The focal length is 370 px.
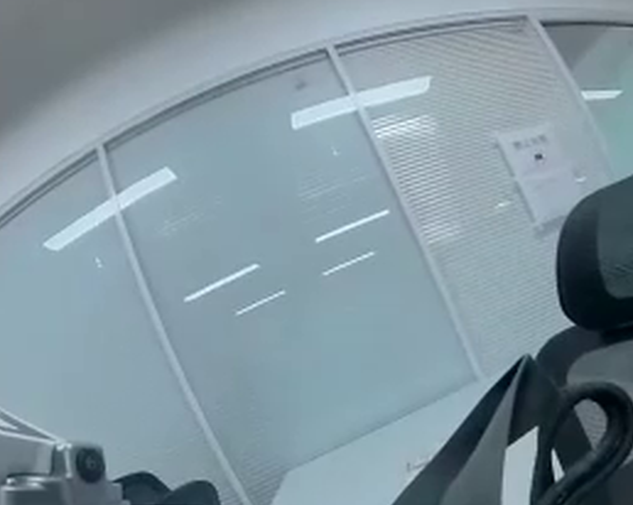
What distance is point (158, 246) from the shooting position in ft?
5.178

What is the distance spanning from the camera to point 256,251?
1542 millimetres

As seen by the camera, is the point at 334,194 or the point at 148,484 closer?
the point at 148,484

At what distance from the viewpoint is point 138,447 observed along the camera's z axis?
1.366 meters

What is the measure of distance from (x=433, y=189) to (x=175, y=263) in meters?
1.098

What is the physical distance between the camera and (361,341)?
4.648ft

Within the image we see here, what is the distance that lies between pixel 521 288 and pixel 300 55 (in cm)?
146.1

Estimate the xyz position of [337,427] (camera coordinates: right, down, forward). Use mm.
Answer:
(61, 670, 1328)

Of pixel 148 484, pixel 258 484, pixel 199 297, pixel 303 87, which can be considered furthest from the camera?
pixel 303 87

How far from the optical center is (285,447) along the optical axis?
1.319m

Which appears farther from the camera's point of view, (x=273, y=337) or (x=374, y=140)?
(x=374, y=140)

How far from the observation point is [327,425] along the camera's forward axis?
1.333 metres

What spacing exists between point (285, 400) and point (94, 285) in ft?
3.146

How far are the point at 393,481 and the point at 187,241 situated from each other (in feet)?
4.041

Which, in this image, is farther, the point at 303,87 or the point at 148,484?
the point at 303,87

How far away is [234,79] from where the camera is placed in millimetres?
1773

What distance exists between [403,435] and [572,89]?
6.454ft

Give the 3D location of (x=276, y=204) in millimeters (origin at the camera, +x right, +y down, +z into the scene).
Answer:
(-164, -194, 1592)

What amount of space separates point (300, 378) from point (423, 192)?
92.5cm

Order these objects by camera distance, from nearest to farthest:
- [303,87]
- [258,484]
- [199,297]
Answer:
[258,484], [199,297], [303,87]

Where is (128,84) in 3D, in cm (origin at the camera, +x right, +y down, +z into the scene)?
(-90.6, -83.7, 182.2)

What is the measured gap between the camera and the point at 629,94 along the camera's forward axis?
1.780 m

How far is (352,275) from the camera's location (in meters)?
1.492
